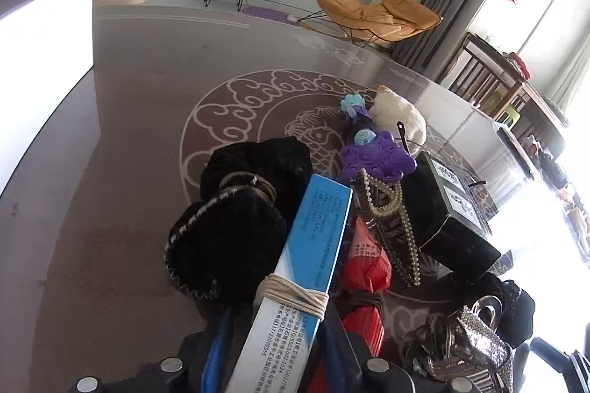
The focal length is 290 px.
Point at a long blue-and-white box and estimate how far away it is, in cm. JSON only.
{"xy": [279, 334], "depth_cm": 9.2}
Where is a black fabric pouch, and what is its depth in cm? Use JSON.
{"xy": [232, 236], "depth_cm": 10.5}
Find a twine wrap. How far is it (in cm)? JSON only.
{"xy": [295, 295], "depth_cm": 9.9}
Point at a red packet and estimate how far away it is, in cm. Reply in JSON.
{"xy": [365, 274], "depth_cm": 12.5}
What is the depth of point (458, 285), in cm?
17.3
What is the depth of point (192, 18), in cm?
29.6
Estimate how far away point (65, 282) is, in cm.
10.5
